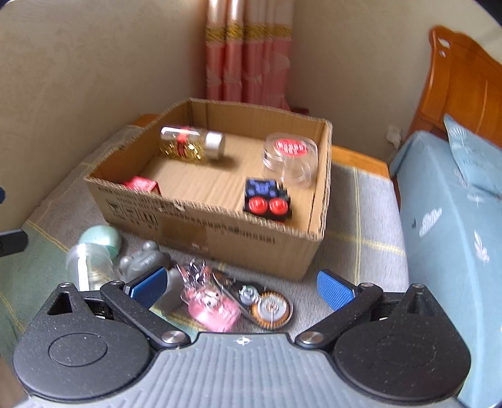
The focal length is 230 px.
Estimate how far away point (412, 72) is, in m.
0.823
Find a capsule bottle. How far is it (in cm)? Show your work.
Position in the image: (191, 146)
Edge pixels: (189, 162), (193, 127)
Apparent span = sqrt((193 - 189)^2 + (162 - 127)^2) = 35 px
Actual span: about 5.1 cm
Depth = focal length * actual span / apparent span = 230 * 5.1 / 35 = 33.5 cm
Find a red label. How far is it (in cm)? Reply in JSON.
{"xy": [291, 147], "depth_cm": 30.5}
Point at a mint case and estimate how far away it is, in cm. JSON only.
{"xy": [102, 238], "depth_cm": 23.2}
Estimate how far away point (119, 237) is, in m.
0.246
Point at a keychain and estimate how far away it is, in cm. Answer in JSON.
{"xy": [267, 309], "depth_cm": 20.4}
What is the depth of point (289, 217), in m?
0.269
